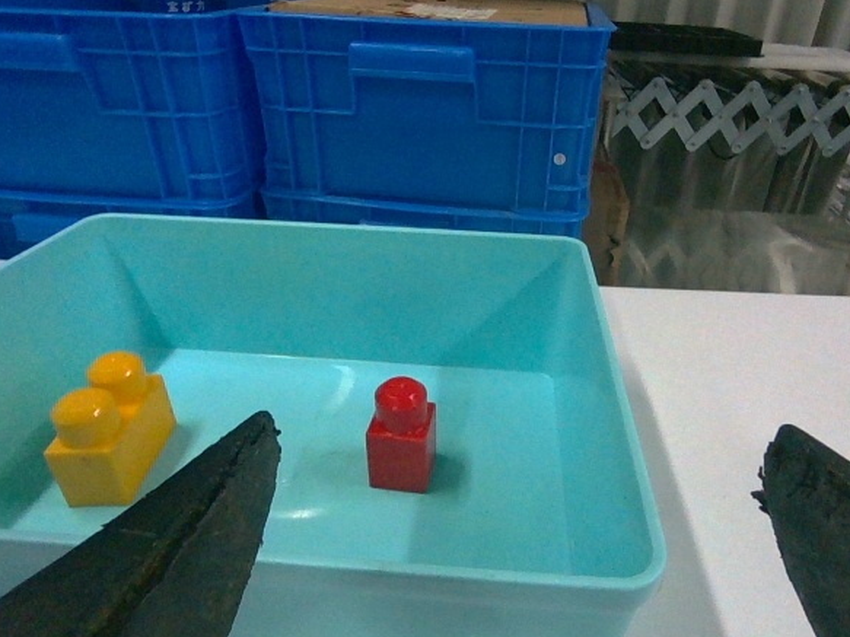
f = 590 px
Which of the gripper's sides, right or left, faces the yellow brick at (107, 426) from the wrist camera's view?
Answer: left
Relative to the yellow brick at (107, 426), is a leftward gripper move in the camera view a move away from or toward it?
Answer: toward
